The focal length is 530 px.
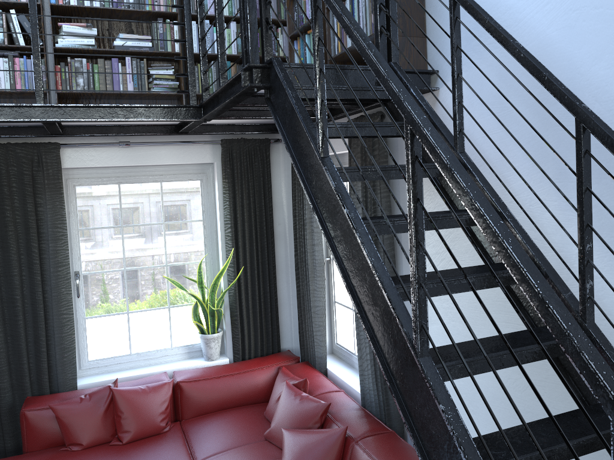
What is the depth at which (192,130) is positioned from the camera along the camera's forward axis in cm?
415

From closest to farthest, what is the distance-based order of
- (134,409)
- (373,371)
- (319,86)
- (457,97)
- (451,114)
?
1. (319,86)
2. (457,97)
3. (451,114)
4. (373,371)
5. (134,409)

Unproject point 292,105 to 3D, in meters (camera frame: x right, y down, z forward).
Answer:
(-0.06, -0.40, 2.04)

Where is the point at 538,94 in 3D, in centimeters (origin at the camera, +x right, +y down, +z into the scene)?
(87, -43, 200)

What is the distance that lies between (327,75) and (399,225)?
2.93 ft

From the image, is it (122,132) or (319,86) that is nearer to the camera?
(319,86)

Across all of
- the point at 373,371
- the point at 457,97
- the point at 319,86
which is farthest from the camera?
the point at 373,371

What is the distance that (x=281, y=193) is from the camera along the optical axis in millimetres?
4493

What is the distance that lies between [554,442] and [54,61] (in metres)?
3.64

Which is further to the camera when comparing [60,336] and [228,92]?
[60,336]

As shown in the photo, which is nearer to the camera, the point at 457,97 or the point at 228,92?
the point at 457,97

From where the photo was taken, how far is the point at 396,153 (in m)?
2.97

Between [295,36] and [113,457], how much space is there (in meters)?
2.94

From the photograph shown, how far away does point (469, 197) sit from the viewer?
3.58ft

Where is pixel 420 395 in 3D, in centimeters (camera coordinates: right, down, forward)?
(28, 47, 134)

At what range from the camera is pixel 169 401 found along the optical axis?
12.1 ft

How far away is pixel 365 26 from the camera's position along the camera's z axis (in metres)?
2.65

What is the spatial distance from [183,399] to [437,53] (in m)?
2.92

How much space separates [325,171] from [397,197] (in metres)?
1.32

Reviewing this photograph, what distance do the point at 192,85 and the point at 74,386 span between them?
2358mm

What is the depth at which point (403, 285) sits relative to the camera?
1.38 m

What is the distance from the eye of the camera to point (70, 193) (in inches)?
157

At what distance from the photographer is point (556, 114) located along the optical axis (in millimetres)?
1930
